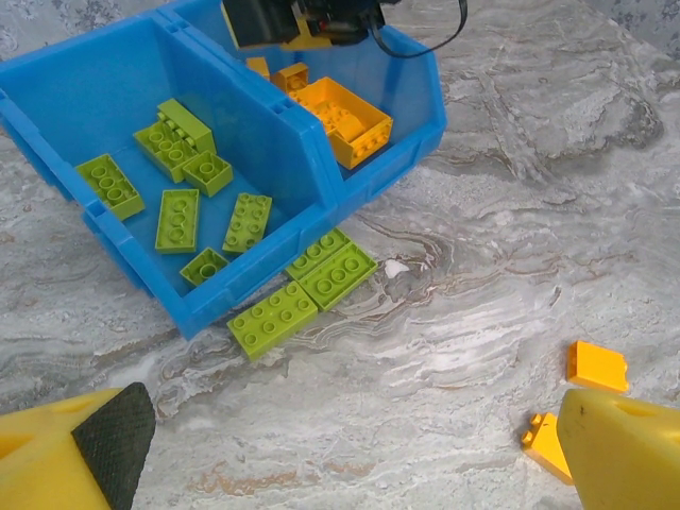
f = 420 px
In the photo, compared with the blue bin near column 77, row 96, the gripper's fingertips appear lower.
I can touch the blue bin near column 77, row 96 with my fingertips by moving 236 mm left, 43 mm up and 308 mm forward.
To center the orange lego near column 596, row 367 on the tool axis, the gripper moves 197 mm right and 150 mm down.
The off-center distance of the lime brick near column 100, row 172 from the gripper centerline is 228 mm left.
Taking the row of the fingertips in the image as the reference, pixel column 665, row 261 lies above it.
